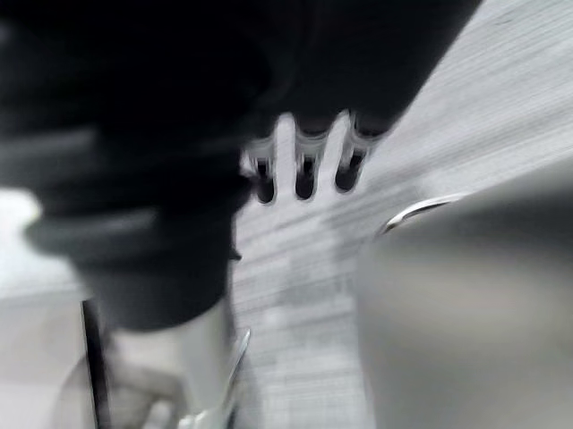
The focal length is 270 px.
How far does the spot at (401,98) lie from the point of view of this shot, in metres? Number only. 0.064
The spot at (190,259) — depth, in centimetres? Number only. 5.8
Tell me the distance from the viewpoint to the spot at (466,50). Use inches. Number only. 19.8
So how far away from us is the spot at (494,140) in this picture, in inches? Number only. 18.6
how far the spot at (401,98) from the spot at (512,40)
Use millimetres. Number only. 640
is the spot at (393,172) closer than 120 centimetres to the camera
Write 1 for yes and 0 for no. 1
